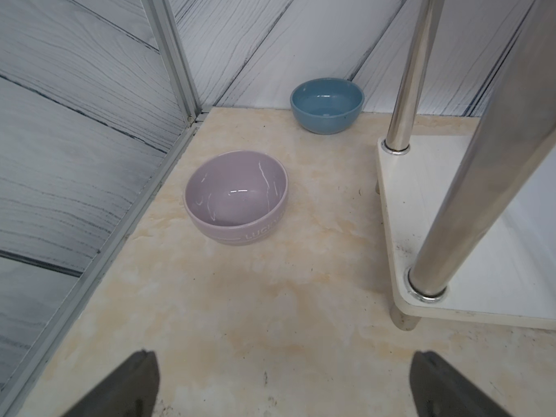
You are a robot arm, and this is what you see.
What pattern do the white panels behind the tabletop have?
A wood-plank grain pattern
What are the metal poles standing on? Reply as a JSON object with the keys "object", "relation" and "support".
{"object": "metal poles", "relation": "on", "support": "white platform"}
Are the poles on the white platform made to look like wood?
No, they are shiny, silvery metal.
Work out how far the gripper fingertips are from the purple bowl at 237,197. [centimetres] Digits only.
25.2
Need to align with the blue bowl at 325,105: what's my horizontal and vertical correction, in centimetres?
8.7 to the right, 1.6 up
